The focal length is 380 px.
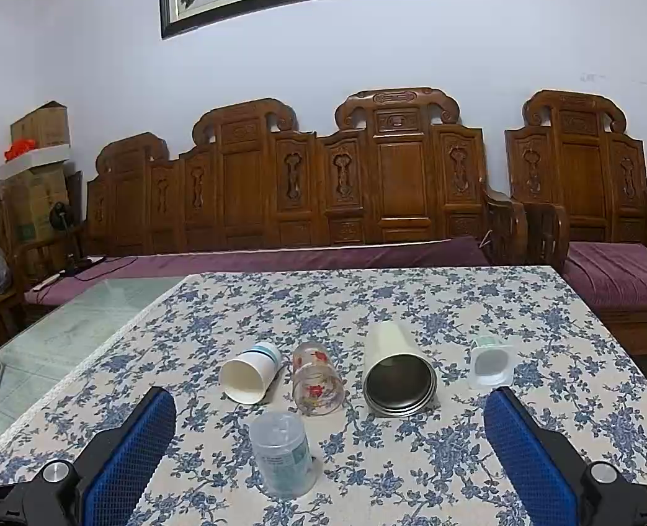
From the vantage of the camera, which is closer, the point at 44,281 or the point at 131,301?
the point at 131,301

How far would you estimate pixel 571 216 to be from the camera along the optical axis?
1.369m

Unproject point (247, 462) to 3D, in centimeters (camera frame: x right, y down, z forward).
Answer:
(-9.0, 23.0, 39.4)

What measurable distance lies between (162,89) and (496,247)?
1745 mm

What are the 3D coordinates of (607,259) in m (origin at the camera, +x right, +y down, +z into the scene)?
(0.993, -0.028, 1.069)

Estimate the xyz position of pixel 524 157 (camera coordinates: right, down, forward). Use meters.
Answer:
(0.840, -0.453, 1.408)

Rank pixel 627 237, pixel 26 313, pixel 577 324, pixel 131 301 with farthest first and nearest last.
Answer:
pixel 26 313 → pixel 627 237 → pixel 131 301 → pixel 577 324

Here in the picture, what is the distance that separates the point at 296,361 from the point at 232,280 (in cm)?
53.6

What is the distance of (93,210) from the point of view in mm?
1944

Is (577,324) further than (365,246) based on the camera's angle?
No

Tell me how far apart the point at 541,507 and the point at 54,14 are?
309.9cm

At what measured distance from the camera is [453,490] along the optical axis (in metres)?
0.322

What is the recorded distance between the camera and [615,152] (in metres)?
1.270

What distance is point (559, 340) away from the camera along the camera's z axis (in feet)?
1.789

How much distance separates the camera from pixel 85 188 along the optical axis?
1.996 meters

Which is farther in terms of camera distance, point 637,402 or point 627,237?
point 627,237

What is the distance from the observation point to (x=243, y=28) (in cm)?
155.3

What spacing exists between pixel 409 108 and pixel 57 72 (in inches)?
87.81

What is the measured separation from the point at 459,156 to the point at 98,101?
1.989 meters

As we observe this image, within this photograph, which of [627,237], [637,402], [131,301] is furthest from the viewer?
[627,237]

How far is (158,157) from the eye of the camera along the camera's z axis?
1815 millimetres

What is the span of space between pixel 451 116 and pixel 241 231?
1053 mm

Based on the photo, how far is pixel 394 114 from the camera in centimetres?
151.1
